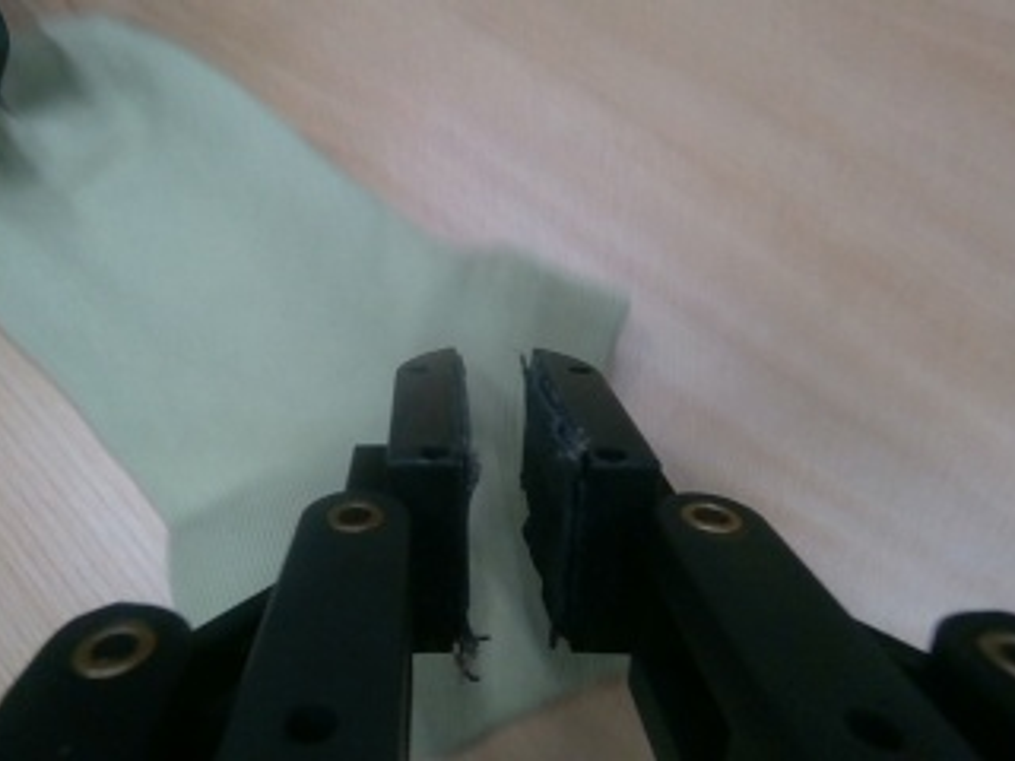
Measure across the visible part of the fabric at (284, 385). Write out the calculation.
True size ≈ 8.8 cm
Opposite edges: (171, 583), (386, 208)
Size in pixels = sqrt((386 - 171)^2 + (583 - 208)^2) = 432 px
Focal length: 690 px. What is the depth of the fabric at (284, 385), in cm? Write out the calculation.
Distance = focal length * true size / size in pixels = 690 * 8.8 / 432 = 14.1 cm
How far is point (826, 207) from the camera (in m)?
0.140
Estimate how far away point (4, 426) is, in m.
0.142
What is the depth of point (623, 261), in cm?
14.1
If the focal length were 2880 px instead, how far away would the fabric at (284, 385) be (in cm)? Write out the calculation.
Distance = focal length * true size / size in pixels = 2880 * 8.8 / 432 = 58.7 cm
